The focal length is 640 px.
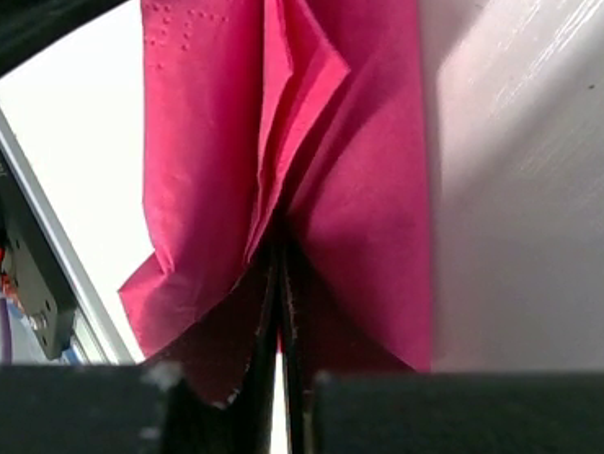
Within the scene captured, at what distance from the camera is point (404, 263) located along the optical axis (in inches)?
4.74

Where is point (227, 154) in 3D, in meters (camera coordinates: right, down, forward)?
(-0.013, -0.013, 0.114)

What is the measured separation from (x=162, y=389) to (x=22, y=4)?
2.62 inches

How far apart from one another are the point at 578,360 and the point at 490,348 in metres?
0.02

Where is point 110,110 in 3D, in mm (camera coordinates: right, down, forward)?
(-65, -40, 214)

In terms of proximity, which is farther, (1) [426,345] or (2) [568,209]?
(1) [426,345]

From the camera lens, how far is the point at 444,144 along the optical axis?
10.8 cm

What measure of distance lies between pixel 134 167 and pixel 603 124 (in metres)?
0.16

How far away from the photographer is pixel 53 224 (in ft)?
1.02

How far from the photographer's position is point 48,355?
0.35 metres

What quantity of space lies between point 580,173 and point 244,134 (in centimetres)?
5.6

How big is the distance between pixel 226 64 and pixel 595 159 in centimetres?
5.9

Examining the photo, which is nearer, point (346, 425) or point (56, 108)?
point (346, 425)

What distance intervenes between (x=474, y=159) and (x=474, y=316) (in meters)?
0.03

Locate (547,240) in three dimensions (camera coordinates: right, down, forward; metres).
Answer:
(0.038, 0.002, 0.099)

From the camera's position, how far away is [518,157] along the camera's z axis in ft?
0.32

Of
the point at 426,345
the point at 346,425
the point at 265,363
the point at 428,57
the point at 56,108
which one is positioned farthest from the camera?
the point at 56,108

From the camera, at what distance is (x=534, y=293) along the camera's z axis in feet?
0.34

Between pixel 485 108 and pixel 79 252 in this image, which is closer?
pixel 485 108

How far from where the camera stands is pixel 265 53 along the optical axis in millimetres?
108

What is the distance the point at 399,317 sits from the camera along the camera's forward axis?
0.411 ft

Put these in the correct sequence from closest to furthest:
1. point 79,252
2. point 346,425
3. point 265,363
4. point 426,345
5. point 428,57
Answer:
1. point 346,425
2. point 265,363
3. point 428,57
4. point 426,345
5. point 79,252

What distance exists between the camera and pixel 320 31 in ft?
0.34
